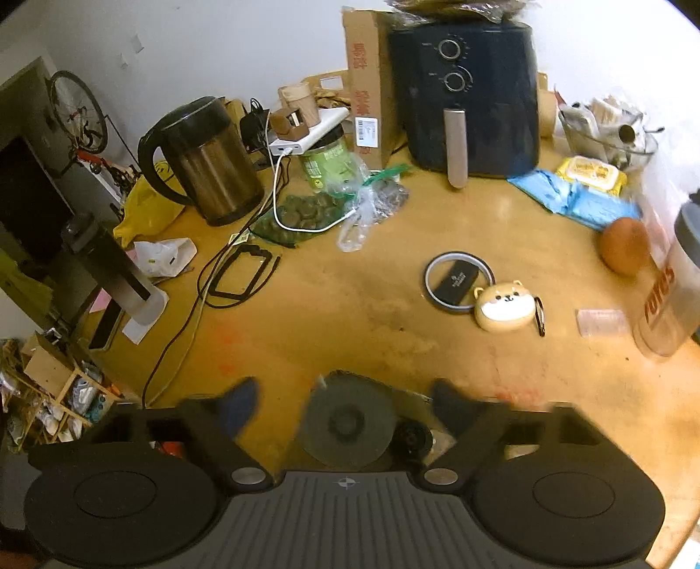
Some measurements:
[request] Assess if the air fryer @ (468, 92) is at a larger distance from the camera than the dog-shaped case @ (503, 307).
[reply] yes
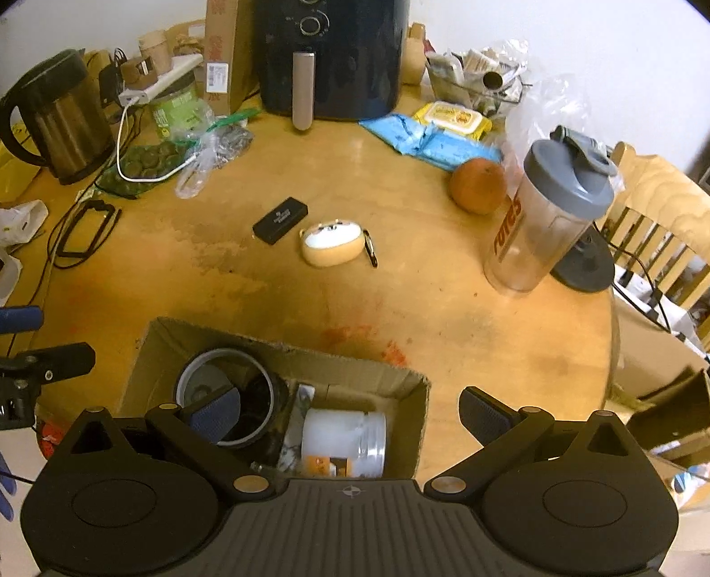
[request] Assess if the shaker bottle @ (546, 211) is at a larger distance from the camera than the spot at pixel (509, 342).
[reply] no
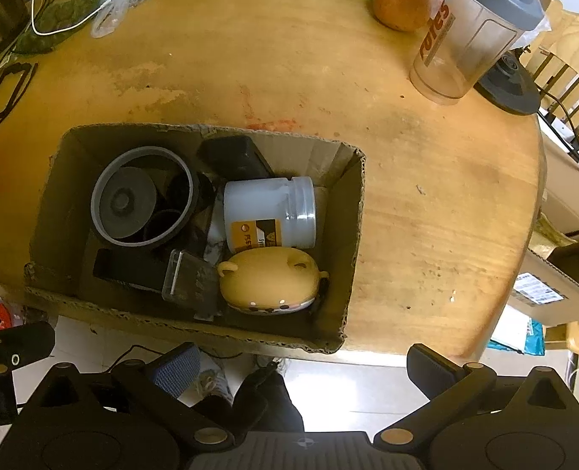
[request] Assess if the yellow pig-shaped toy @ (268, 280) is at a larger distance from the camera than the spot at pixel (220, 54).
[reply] no
